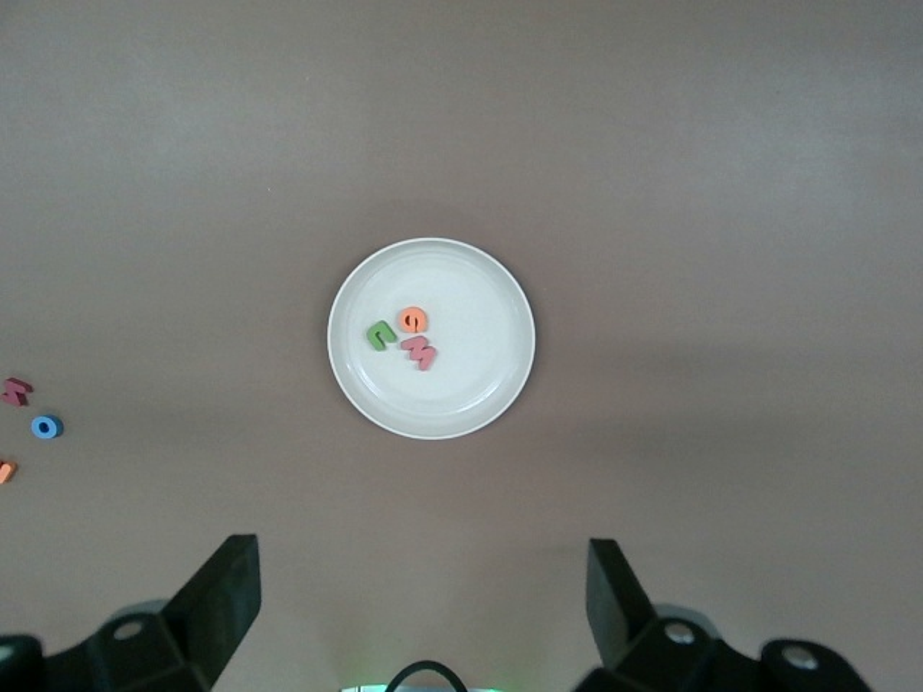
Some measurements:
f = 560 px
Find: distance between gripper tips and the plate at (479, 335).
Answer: Estimated at 40.0 centimeters.
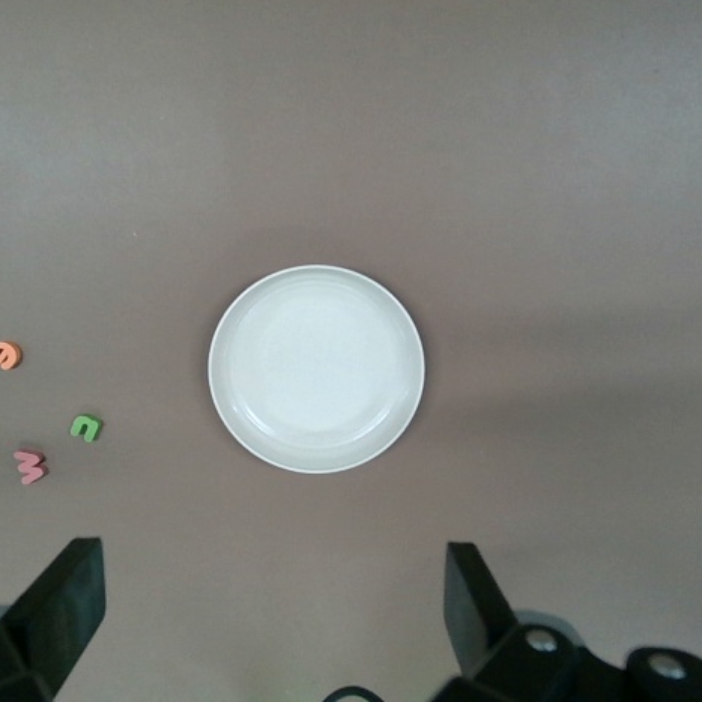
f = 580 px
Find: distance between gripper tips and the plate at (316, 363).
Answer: Estimated at 39.4 centimeters.
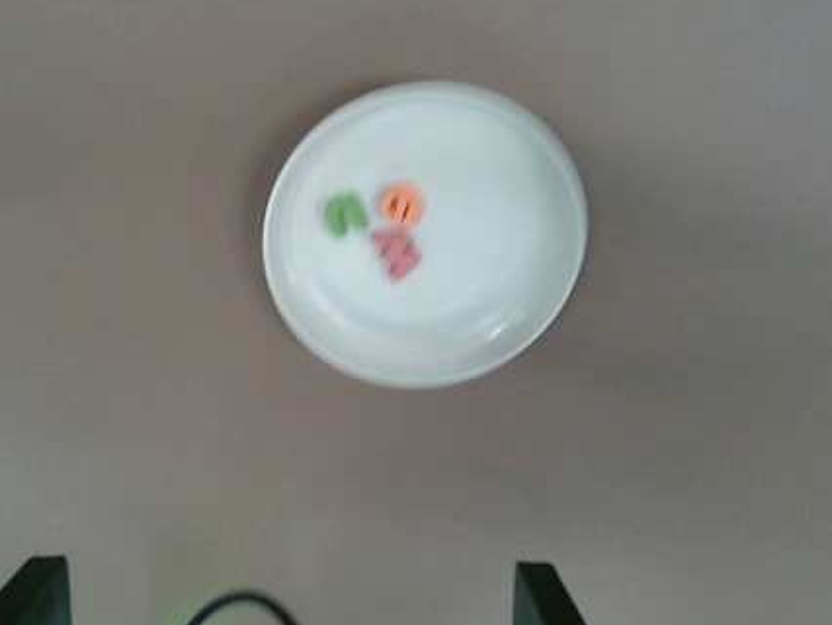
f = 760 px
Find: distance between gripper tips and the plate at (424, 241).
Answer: Estimated at 34.4 centimeters.
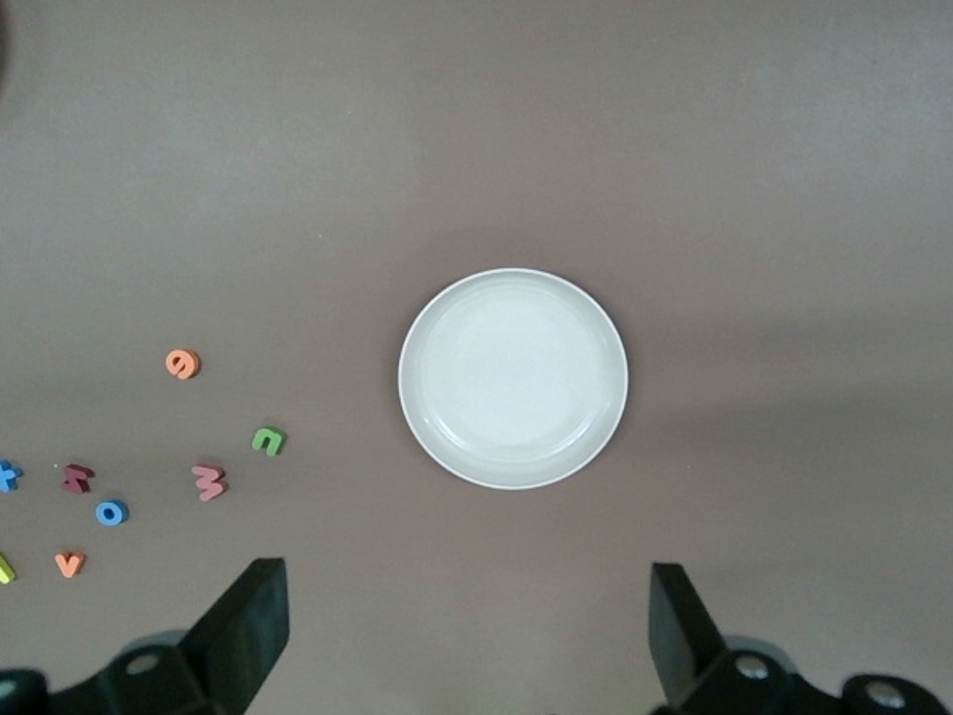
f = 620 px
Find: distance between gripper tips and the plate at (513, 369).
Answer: Estimated at 39.3 centimeters.
